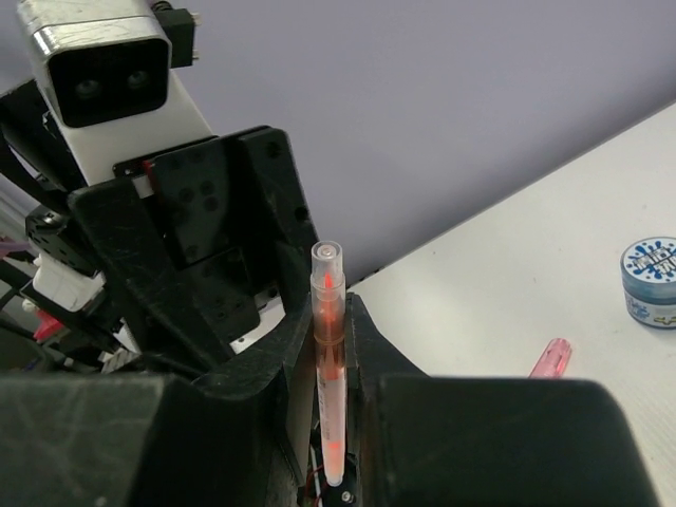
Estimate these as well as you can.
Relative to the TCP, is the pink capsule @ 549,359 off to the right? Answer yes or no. yes
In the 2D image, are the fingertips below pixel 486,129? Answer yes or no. yes
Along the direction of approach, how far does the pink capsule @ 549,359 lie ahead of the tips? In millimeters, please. approx. 114 millimeters
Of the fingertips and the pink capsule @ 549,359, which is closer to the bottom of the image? the pink capsule @ 549,359
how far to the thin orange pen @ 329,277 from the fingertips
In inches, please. approx. 1.4 inches
